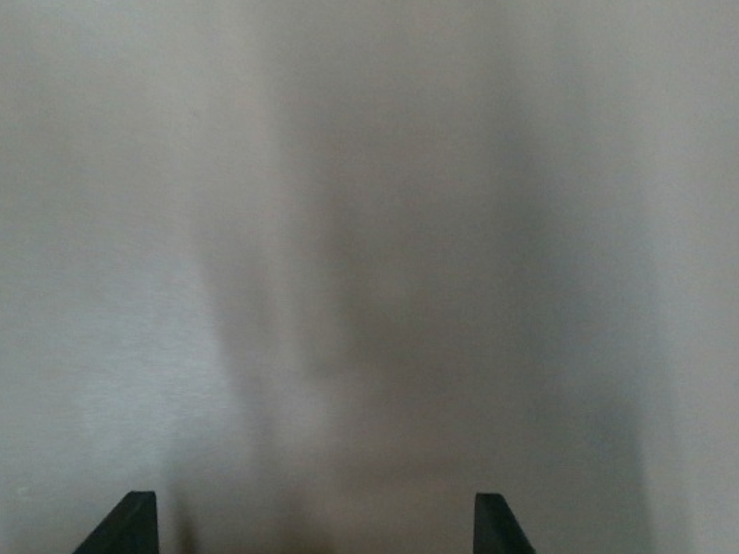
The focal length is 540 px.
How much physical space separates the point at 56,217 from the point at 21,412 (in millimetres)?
100

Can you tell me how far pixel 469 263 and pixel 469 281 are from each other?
1.0 centimetres

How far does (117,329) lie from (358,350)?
125 mm

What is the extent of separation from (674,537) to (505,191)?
9.16 inches

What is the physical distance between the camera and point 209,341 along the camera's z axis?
0.277 meters

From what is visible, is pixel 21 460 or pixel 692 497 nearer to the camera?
pixel 21 460

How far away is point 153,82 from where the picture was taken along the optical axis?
27.3 centimetres

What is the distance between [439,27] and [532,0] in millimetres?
57

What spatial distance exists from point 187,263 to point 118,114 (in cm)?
8.2

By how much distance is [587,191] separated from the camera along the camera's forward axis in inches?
12.37

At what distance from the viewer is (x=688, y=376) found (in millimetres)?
324

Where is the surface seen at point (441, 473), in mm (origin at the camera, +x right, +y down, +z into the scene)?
(40, 111, 299)

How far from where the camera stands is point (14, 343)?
260mm

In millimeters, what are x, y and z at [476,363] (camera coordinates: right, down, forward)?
(60, 49, 302)

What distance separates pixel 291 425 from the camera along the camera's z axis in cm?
28.4

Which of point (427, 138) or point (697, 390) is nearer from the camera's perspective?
point (427, 138)

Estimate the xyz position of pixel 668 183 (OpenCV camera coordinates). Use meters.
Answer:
(0.175, -0.055, 0.323)

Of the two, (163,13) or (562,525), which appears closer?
(163,13)

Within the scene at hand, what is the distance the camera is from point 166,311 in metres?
0.273

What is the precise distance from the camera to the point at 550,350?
1.016ft

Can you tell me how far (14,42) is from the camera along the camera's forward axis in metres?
0.261
